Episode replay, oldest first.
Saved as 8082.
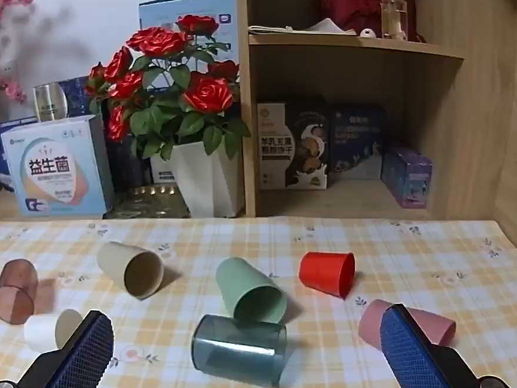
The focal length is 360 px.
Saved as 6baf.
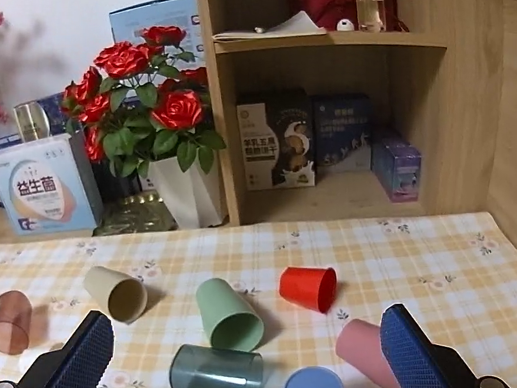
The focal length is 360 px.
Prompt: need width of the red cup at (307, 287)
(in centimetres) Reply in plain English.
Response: Roughly 5.7 cm.

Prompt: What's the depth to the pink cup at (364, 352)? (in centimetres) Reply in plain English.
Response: About 36.9 cm.

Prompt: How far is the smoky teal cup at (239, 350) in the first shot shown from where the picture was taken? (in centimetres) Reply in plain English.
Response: 35.0 cm from the camera.

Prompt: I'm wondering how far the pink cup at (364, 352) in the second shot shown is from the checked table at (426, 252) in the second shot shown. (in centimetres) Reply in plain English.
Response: About 29.5 cm, straight-line.

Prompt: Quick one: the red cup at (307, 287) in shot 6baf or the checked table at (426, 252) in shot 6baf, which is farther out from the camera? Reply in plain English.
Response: The more distant is the checked table.

